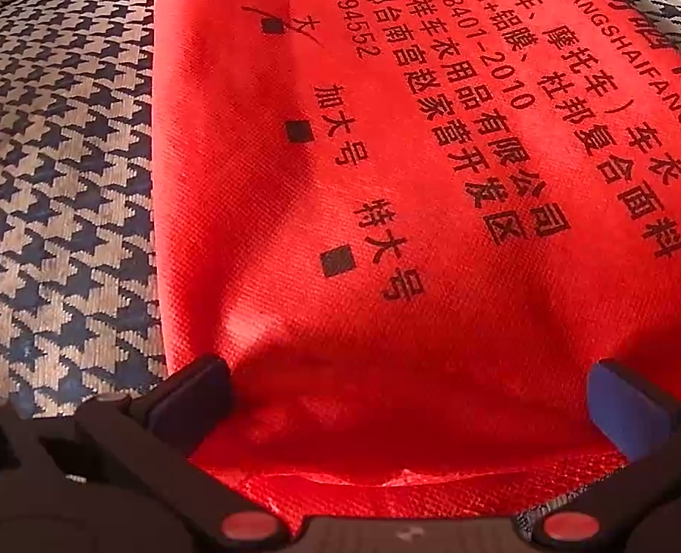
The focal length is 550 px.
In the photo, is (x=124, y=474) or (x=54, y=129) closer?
(x=124, y=474)

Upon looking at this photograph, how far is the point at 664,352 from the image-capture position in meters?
0.139

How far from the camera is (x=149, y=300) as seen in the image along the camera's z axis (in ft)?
0.606

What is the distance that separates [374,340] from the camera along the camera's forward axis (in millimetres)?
148

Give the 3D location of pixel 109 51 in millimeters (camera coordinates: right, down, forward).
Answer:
(-137, -126, 282)

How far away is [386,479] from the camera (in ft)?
0.457

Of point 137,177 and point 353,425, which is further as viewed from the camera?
point 137,177

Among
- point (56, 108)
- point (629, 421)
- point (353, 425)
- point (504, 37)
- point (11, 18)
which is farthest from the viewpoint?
point (11, 18)

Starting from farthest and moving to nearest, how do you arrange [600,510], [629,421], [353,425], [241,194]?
[241,194]
[353,425]
[629,421]
[600,510]

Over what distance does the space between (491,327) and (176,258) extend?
0.098 metres

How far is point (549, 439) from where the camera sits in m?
0.133

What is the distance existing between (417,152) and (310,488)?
114 mm

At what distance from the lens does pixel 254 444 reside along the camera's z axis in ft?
0.466

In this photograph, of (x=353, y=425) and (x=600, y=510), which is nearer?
(x=600, y=510)

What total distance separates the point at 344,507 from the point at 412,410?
0.032 m

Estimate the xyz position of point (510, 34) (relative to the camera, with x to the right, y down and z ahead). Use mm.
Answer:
(71, -104, 215)

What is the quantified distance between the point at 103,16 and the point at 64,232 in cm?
18.3

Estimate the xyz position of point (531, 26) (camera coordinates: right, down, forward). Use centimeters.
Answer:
(8.2, -11.0, 21.5)

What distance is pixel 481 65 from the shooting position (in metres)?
0.208

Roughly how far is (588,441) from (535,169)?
91 millimetres

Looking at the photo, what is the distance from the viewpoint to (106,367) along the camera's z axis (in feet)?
0.559

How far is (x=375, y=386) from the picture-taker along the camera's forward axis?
5.71 inches
